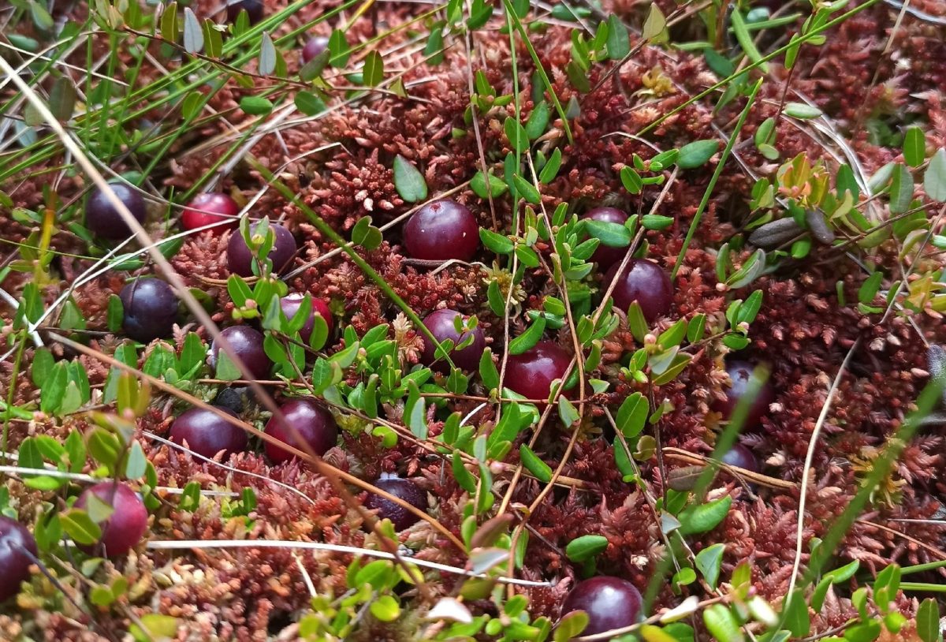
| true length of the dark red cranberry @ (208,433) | 0.4 inches. |
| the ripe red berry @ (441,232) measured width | 0.5 inches. |
